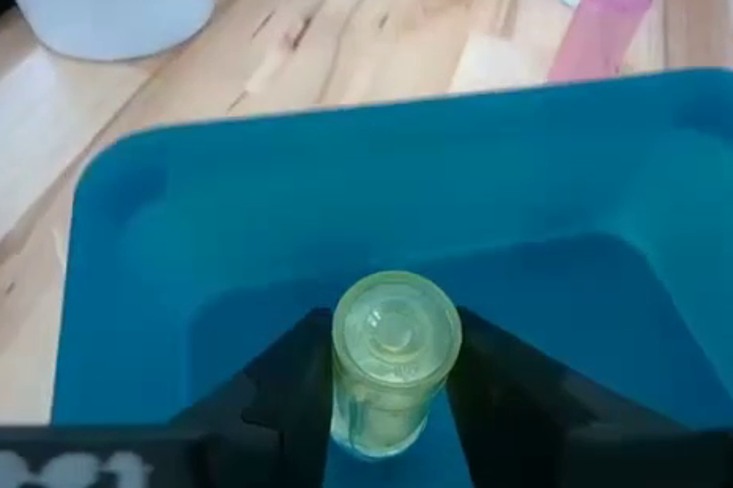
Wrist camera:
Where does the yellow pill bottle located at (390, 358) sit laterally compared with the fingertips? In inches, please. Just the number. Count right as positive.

-0.1

